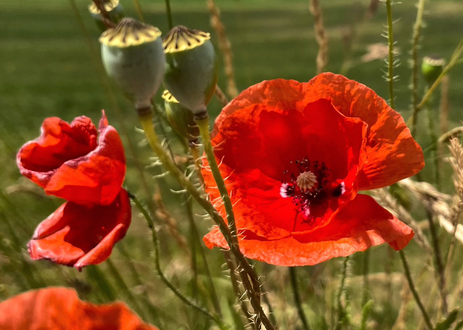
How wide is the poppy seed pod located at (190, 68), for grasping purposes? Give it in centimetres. 1.0 cm.
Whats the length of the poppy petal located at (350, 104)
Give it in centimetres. 4.4 cm.
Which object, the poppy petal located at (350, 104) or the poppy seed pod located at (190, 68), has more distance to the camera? The poppy petal.
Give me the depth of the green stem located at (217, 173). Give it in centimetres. 13.9 cm.
